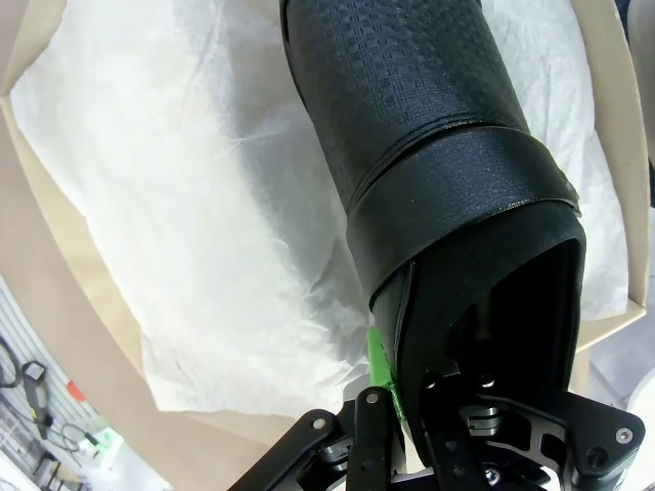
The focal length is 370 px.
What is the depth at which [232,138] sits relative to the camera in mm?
153

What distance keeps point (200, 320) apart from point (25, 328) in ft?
1.857

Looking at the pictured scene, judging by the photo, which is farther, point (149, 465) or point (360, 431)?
point (149, 465)

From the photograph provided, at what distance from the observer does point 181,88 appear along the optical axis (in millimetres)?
151

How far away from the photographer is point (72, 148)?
0.234 meters

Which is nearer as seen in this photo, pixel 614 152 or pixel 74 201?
pixel 614 152

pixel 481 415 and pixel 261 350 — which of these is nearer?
pixel 481 415

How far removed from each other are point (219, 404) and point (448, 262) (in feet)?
0.777

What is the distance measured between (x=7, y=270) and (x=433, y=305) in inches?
18.39

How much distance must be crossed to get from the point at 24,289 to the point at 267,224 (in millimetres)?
372

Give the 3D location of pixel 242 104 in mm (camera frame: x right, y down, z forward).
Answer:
(-37, -63, 149)

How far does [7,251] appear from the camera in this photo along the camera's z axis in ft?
1.014

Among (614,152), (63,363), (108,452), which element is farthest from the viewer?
(108,452)

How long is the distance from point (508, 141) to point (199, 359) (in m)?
0.249

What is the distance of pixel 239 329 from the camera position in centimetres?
21.3

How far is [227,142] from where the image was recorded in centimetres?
15.4

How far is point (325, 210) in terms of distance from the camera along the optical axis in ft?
0.553

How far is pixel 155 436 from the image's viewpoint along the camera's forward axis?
410mm

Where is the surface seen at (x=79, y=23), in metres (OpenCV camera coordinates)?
(-0.162, -0.148, 0.167)

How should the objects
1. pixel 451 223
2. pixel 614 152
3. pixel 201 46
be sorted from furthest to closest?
pixel 614 152
pixel 201 46
pixel 451 223

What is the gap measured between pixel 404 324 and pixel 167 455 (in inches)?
19.42

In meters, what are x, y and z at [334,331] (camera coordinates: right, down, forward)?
(0.003, 0.041, 0.187)

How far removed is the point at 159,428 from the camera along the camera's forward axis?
402 millimetres
